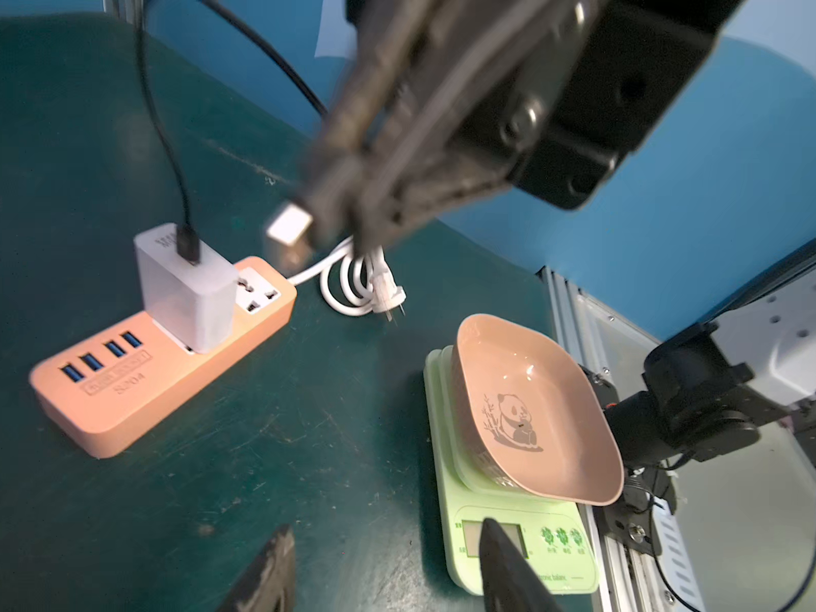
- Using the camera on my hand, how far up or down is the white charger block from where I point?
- Up: 28 mm
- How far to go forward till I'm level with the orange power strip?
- 97 mm
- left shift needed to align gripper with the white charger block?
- Yes
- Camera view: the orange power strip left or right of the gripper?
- Left
